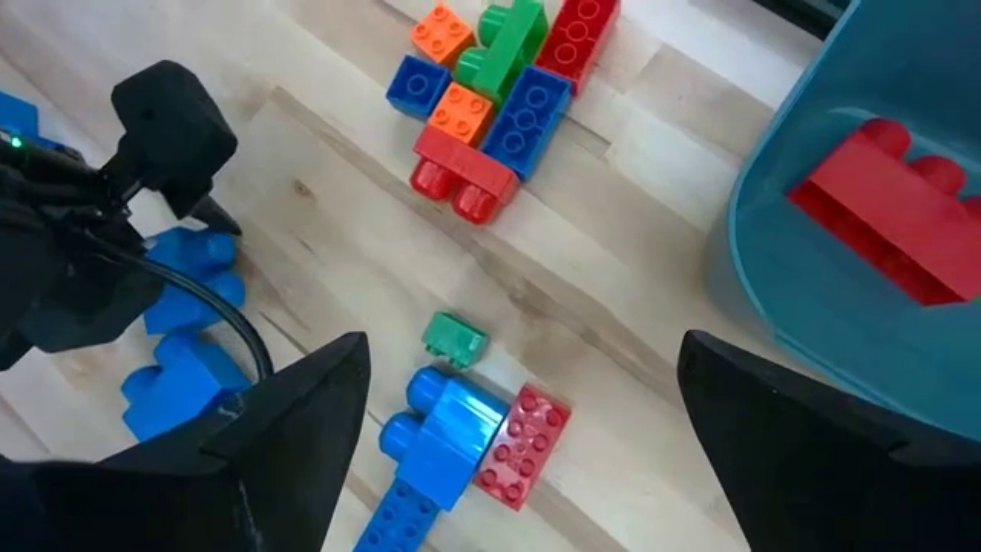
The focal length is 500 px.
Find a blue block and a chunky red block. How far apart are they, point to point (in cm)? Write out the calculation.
Blue block: at (523, 131), depth: about 30.5 cm
Chunky red block: at (883, 201), depth: about 25.3 cm
Offset in the image plane: about 18.8 cm
Depth offset = 30.5 - 25.3 = 5.2 cm
Straight-line distance = sqrt(offset in the image plane^2 + depth offset^2) = sqrt(18.8^2 + 5.2^2) = 19.5 cm
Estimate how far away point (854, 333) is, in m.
0.277
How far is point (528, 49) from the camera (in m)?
0.308
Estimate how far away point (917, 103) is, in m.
0.267
